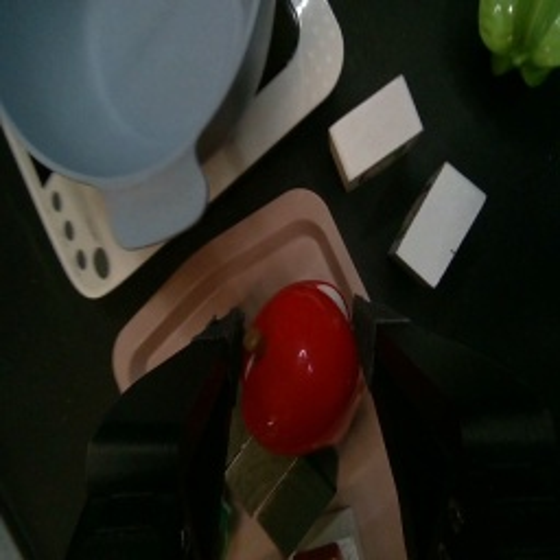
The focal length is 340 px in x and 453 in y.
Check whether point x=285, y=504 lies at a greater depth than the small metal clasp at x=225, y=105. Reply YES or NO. can't see any small metal clasp
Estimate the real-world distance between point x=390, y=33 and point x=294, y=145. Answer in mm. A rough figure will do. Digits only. 66
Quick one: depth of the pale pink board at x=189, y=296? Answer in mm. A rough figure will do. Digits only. 201
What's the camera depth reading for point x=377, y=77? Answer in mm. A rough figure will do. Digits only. 181
